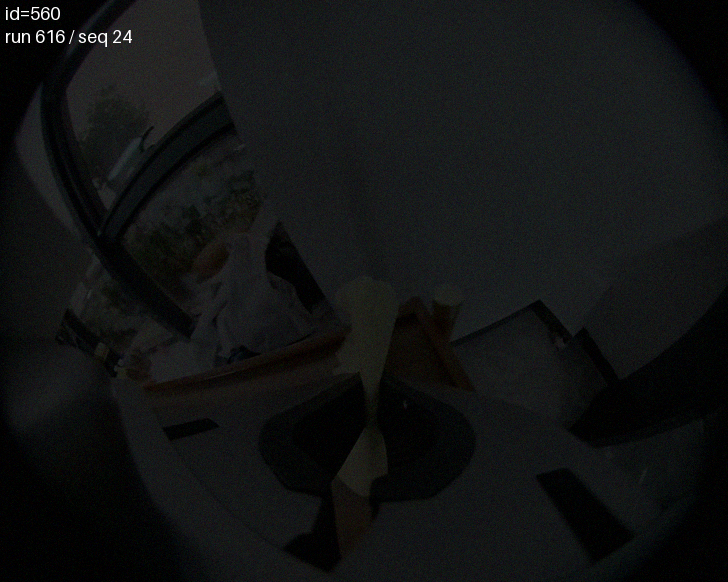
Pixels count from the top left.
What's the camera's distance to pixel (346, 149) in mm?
194 millimeters.
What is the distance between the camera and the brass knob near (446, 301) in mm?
126 millimeters.
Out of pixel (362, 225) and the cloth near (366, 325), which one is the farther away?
Pixel (362, 225).
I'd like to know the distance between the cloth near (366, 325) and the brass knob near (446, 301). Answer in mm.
68 millimeters.
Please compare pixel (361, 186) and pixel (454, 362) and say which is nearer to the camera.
Pixel (454, 362).
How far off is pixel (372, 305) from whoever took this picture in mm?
97 millimeters.
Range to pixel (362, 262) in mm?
317 millimeters.
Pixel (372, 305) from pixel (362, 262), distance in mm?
229 millimeters.
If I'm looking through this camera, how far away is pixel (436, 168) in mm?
239 millimeters.
